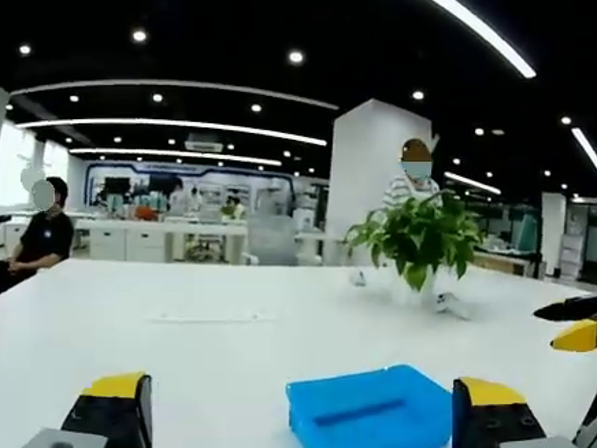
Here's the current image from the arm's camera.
which one closer to camera, the point at x=112, y=334 or the point at x=266, y=217?
=> The point at x=112, y=334.
Range to the point at x=125, y=78? I need it in meters.
=> 2.98m.
The point at x=170, y=81 is how far from the camera? I need it in meters.
=> 3.27m.
Out of the point at x=260, y=404 and the point at x=249, y=344, which is closer in?
=> The point at x=260, y=404.
